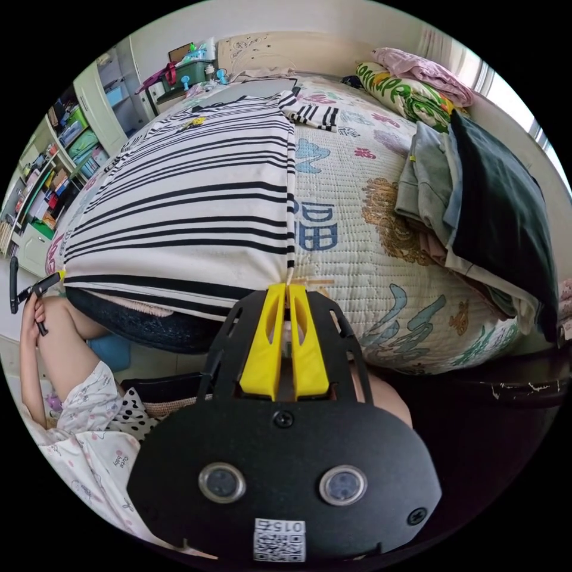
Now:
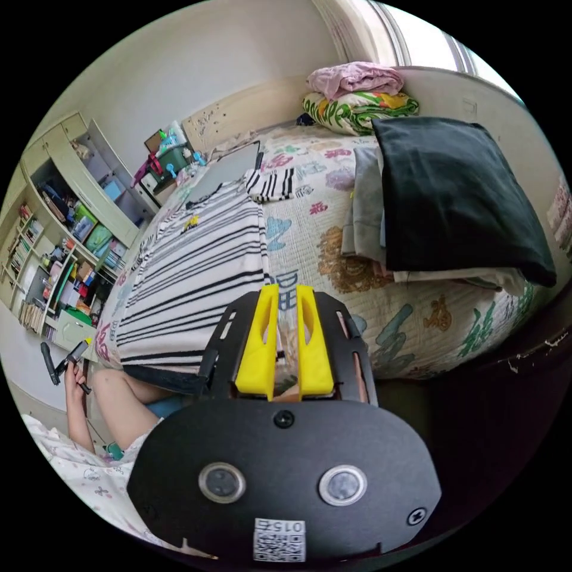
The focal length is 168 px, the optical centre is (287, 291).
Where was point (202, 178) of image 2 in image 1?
[219, 92]
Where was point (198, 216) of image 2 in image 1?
[205, 118]
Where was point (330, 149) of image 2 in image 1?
[377, 114]
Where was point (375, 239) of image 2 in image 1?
[439, 211]
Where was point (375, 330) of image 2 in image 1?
[411, 312]
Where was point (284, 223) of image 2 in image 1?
[321, 150]
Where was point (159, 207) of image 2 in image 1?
[157, 114]
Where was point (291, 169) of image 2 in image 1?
[334, 108]
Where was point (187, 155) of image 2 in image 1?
[210, 71]
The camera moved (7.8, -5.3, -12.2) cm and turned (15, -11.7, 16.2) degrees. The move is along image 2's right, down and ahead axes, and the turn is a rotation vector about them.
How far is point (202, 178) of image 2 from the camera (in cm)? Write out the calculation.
In image 1: (219, 92)
Lens distortion: too large to triangulate
Estimated depth: about 118.1 cm
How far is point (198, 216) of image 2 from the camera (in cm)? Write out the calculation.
In image 1: (205, 118)
Lens distortion: too large to triangulate
Estimated depth: about 69.6 cm
